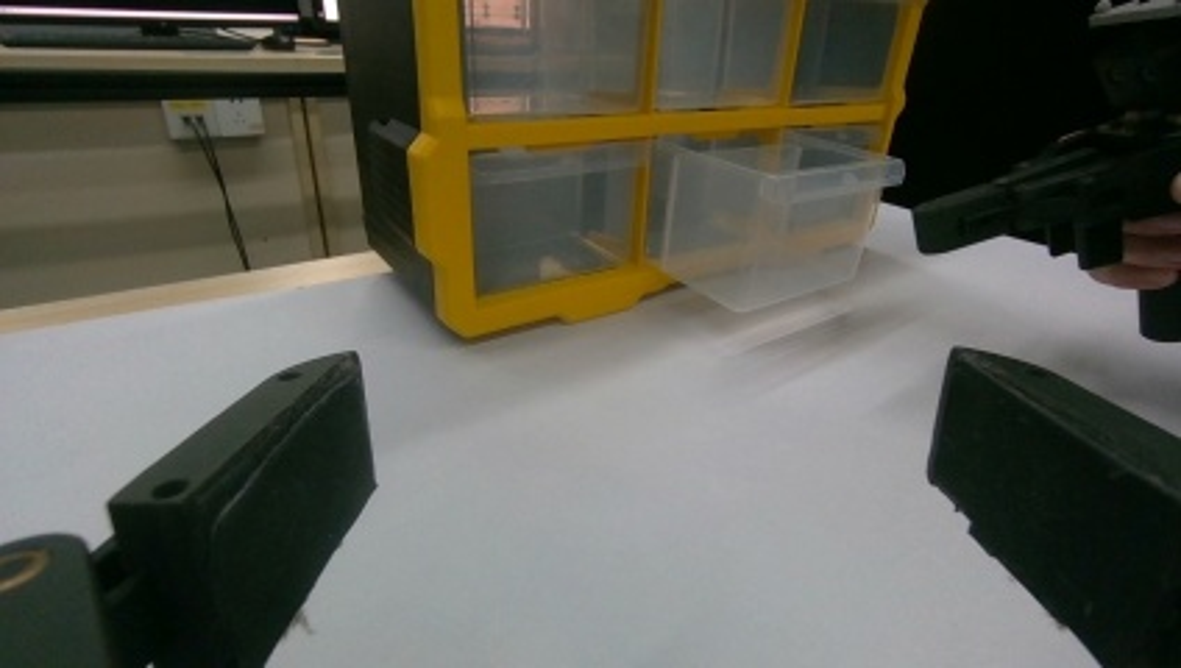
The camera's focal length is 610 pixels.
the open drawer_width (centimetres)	13.3
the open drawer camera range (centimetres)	31.5
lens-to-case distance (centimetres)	32.0
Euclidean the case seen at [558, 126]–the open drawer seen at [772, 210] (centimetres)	12.1
